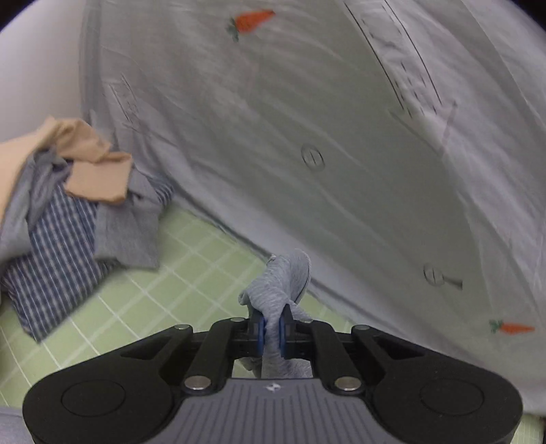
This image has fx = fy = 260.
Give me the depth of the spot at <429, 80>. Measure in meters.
0.135 m.
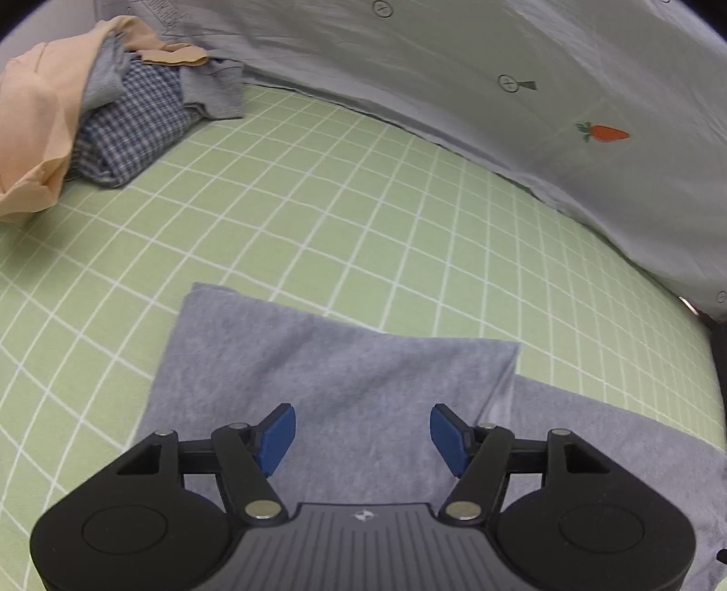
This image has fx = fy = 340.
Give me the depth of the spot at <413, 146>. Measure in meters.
0.312 m.
